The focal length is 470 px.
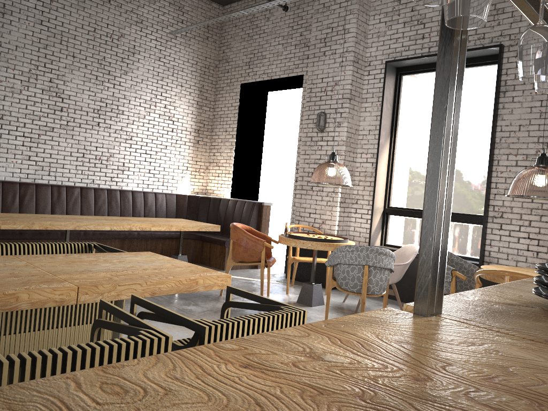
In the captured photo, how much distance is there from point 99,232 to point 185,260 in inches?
52.3

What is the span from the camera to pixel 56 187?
7.07m

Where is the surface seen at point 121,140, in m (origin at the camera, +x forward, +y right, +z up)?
(8.24, -2.65, 0.96)

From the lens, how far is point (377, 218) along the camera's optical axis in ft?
22.6

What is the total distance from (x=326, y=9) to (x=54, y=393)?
745 centimetres

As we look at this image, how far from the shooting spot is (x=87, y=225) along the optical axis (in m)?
5.64

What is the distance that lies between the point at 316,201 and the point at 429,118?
2.01 metres

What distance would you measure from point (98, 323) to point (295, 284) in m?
4.94

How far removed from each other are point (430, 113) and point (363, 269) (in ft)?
10.6

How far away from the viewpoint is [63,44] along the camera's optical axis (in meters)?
7.44

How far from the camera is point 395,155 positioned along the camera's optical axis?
7.01 m

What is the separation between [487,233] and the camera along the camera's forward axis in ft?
18.9

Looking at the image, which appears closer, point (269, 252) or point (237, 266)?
point (269, 252)

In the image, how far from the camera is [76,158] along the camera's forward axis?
25.3 feet

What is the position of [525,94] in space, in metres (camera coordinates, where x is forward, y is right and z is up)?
(5.54, 2.93, 1.18)

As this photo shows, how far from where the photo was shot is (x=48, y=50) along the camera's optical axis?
7293 mm

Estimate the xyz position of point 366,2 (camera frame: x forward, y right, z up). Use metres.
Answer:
(7.03, 1.38, 2.86)

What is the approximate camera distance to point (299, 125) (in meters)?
7.96

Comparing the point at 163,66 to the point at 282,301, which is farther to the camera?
the point at 163,66

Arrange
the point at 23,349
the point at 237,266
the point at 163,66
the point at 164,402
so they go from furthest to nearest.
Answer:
the point at 163,66
the point at 237,266
the point at 23,349
the point at 164,402

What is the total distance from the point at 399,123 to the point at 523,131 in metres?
1.83

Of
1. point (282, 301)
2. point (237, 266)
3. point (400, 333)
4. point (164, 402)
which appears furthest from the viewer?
point (237, 266)

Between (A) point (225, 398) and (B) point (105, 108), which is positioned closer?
(A) point (225, 398)
